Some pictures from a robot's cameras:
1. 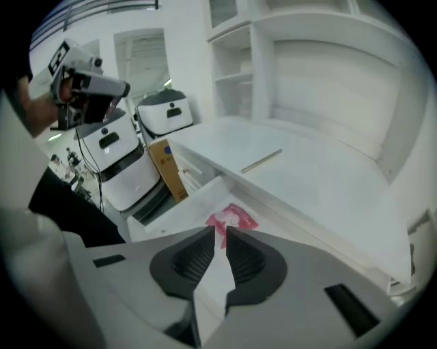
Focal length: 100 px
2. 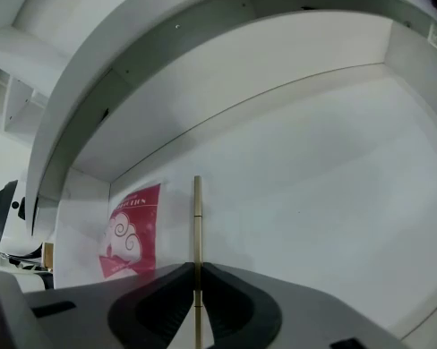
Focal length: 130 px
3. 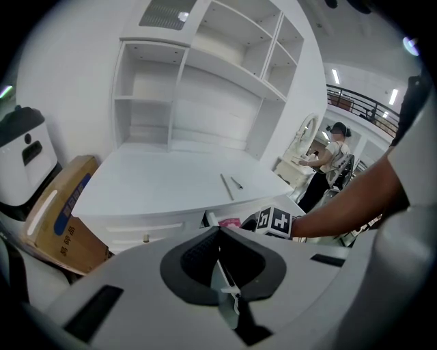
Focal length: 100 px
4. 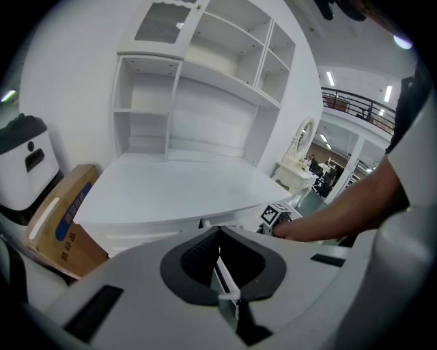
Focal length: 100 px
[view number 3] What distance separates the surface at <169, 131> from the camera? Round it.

0.45 metres

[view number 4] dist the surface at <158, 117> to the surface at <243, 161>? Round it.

0.75 metres

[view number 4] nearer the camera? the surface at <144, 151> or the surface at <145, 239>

The surface at <145, 239>

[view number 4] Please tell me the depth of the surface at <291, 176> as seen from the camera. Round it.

1.22 metres

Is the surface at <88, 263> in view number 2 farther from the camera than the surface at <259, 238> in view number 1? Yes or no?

Yes

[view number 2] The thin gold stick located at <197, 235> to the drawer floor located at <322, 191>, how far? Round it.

0.11 metres

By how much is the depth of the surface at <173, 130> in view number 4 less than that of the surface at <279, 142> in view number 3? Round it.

0.52 metres

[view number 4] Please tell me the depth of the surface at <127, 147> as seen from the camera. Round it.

0.53 metres

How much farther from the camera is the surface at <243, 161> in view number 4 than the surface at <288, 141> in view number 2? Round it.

0.79 metres

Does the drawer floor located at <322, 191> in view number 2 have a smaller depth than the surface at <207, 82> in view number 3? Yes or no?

Yes

